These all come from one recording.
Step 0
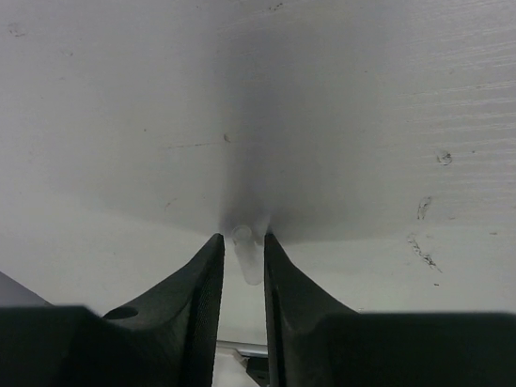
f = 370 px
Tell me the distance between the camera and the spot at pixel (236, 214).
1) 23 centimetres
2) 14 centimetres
2)
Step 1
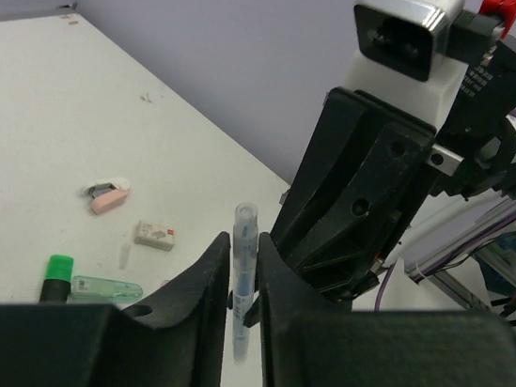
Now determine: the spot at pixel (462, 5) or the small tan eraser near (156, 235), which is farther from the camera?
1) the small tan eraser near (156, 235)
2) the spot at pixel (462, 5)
1)
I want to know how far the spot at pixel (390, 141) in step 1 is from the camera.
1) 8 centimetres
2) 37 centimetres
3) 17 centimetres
3)
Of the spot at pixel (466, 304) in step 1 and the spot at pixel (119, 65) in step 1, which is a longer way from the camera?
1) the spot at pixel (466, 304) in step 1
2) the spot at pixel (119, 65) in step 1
1)
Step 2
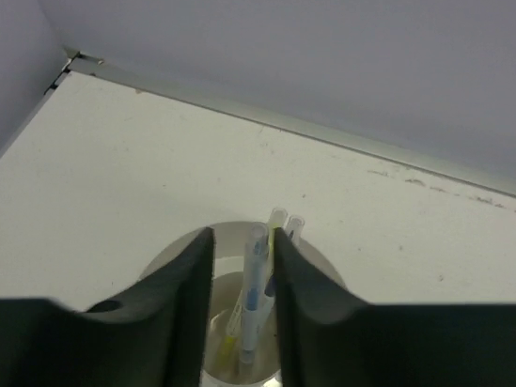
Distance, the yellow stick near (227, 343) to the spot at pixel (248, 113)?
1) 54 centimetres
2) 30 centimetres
2)
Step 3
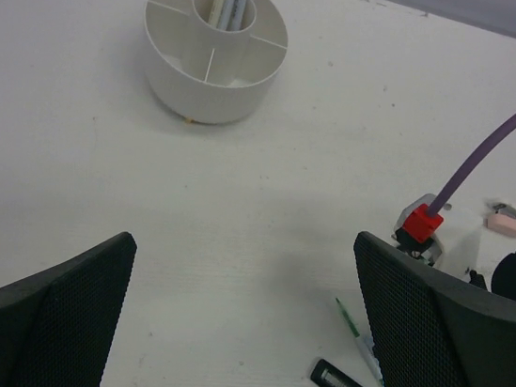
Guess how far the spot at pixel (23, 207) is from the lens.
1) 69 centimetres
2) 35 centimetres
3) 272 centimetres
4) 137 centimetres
2)
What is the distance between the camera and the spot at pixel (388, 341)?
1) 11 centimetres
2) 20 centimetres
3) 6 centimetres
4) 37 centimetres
1)
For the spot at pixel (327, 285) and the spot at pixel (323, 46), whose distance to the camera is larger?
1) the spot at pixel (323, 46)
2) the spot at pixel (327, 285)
1)
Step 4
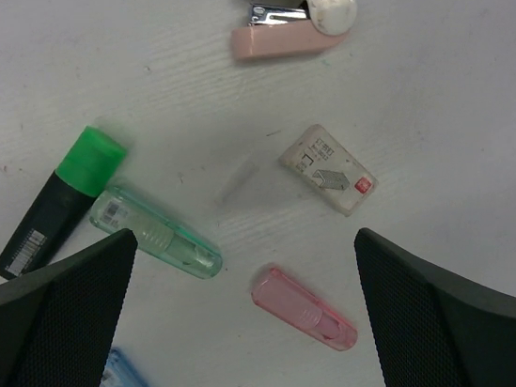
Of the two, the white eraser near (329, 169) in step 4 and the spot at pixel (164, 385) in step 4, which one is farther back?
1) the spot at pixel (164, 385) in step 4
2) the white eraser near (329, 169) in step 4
1)
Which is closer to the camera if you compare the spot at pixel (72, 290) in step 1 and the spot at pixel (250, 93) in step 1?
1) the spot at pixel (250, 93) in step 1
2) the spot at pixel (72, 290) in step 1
2)
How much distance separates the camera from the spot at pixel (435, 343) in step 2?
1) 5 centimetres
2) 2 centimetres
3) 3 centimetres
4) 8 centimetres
3)
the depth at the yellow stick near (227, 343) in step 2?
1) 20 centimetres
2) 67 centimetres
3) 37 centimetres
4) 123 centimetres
1)
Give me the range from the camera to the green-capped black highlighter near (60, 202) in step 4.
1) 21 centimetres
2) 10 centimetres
1)
